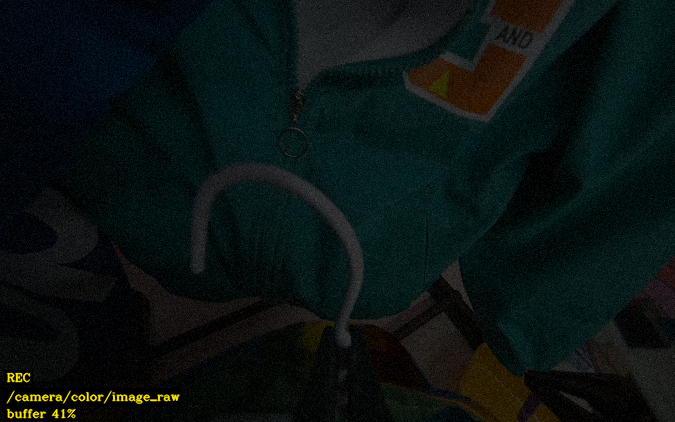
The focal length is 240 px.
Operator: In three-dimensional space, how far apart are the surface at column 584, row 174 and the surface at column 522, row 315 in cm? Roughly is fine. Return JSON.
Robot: {"result_cm": 12}
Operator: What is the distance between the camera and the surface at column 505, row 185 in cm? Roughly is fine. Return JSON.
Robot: {"result_cm": 15}
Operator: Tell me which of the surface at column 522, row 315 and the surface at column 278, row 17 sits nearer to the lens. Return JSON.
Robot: {"result": "surface at column 278, row 17"}
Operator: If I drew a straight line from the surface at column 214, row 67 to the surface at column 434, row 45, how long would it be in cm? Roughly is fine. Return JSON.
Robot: {"result_cm": 12}
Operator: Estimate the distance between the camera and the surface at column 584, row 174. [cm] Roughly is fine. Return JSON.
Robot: {"result_cm": 12}
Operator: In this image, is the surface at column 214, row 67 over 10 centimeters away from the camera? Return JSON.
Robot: {"result": true}
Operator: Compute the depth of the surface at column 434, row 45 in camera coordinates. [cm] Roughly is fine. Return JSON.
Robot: {"result_cm": 11}
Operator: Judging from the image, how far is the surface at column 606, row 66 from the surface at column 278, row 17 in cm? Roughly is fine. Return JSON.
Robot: {"result_cm": 16}
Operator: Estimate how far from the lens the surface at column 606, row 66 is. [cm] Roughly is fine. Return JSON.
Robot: {"result_cm": 11}
